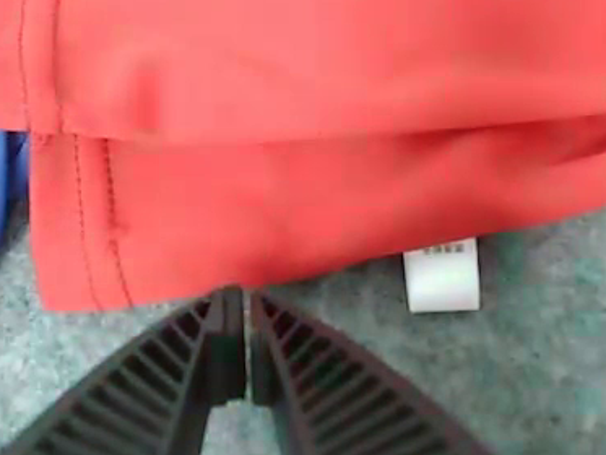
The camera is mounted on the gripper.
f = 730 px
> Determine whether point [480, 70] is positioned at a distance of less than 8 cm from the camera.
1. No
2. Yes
1.
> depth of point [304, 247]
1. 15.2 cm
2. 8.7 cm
1.
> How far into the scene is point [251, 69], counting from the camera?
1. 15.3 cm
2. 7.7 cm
1.
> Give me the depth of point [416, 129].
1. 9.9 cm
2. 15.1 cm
2.
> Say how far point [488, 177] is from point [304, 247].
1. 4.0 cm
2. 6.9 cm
1.
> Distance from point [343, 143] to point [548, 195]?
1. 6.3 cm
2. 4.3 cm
2.
